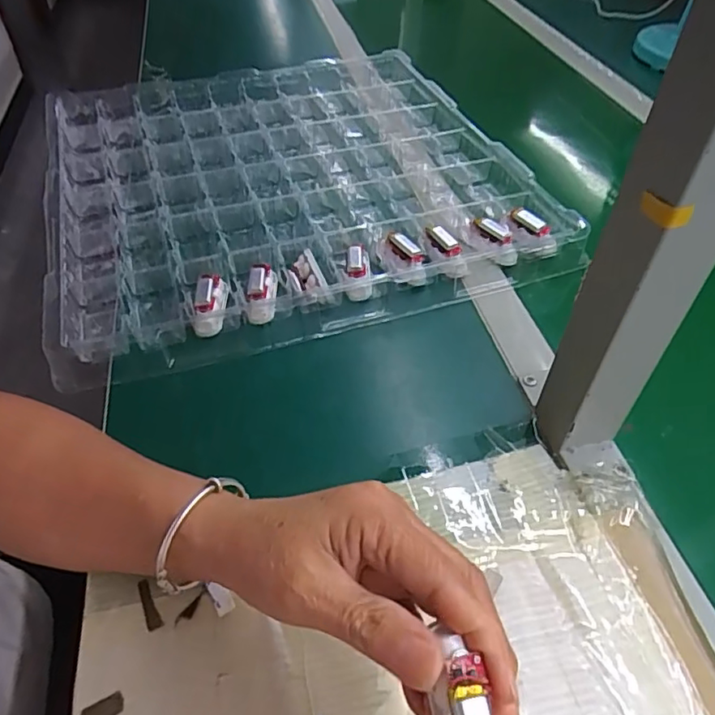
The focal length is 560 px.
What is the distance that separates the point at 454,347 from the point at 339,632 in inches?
11.15

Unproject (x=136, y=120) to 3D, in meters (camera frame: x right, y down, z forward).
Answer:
(-0.269, -0.288, 0.684)

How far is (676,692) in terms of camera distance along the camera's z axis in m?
0.284

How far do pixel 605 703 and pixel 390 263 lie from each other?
1.107 feet

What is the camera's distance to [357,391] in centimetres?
44.5

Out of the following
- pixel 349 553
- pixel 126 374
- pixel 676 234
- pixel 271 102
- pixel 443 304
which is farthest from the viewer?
pixel 271 102

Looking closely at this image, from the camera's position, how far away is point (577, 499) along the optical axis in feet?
1.169

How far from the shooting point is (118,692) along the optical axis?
28.1 centimetres

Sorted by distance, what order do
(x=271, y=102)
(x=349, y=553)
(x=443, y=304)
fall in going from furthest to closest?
(x=271, y=102)
(x=443, y=304)
(x=349, y=553)

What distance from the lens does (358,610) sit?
0.208m

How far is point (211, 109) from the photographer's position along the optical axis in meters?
0.690

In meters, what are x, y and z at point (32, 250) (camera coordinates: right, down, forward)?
(-1.065, -0.350, 1.846)

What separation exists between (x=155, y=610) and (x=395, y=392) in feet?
0.738

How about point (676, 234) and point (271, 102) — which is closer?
point (676, 234)

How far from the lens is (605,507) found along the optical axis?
351mm

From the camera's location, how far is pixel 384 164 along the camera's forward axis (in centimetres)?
63.8

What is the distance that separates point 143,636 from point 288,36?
142.4cm

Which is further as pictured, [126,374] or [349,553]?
[126,374]

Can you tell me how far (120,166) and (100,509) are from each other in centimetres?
48.4

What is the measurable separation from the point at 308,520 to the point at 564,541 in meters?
0.182

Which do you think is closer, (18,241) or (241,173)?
(241,173)

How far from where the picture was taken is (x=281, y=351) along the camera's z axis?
0.446 meters

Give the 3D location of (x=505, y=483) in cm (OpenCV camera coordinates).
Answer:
(9.6, 8.2, 36.6)
